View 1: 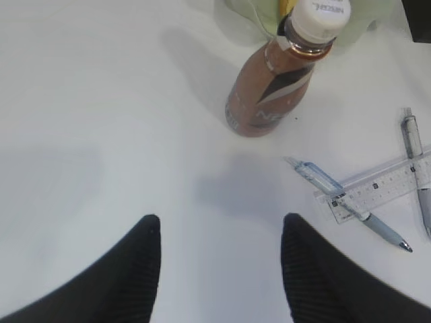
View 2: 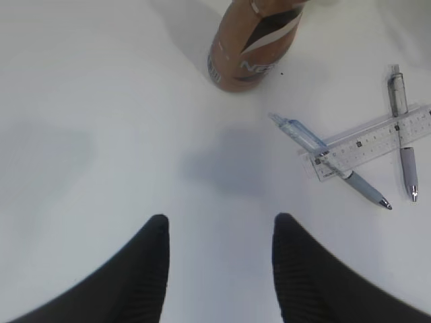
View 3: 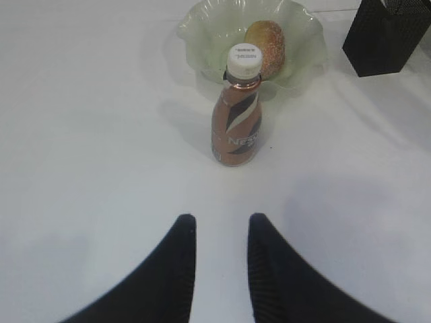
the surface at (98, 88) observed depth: 49.7 centimeters.
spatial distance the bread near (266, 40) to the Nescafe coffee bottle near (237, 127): 18.0 centimeters.
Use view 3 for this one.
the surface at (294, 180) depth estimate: 41.9 centimeters.
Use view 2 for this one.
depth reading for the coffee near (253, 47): 24.4 centimeters.
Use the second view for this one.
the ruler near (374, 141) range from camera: 33.8 centimeters.
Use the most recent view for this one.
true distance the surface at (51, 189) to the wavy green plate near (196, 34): 29.7 centimeters.
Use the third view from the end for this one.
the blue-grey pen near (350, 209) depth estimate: 32.7 centimeters.
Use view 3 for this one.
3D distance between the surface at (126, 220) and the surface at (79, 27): 36.8 centimeters.
